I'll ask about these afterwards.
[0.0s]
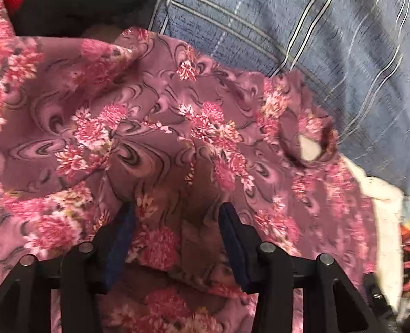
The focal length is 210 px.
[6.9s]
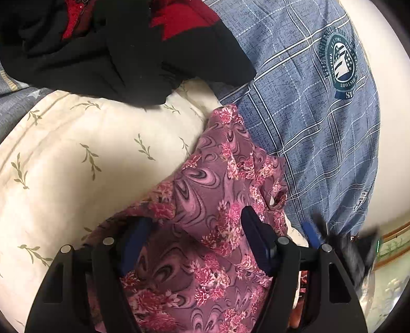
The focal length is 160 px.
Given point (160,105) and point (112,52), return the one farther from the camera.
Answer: Point (160,105).
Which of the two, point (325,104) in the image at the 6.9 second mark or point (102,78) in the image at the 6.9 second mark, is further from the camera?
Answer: Point (325,104) in the image at the 6.9 second mark.
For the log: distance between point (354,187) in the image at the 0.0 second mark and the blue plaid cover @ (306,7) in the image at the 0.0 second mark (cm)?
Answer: ~22.9 cm.
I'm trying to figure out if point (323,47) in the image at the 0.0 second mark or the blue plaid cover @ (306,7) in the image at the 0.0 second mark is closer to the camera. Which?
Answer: The blue plaid cover @ (306,7) in the image at the 0.0 second mark.
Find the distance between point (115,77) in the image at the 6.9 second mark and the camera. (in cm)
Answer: ~12.1 cm.
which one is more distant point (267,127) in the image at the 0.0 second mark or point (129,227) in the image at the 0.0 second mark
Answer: Point (267,127) in the image at the 0.0 second mark.
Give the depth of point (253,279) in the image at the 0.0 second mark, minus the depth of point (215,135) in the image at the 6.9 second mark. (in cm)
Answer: -11.6 cm.
